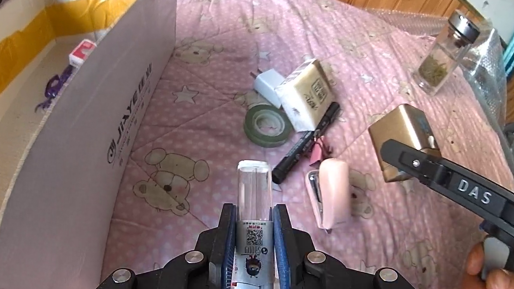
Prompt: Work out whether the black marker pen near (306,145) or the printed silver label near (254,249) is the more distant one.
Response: The black marker pen

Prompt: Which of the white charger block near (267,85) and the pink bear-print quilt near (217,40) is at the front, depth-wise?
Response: The white charger block

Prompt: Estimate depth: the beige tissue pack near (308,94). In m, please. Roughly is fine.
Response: 0.23 metres

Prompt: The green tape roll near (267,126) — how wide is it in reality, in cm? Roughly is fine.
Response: 5 centimetres

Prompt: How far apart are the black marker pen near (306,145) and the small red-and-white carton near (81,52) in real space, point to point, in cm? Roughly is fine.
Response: 28 centimetres

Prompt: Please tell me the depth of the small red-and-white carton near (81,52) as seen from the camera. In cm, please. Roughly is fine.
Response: 21 centimetres

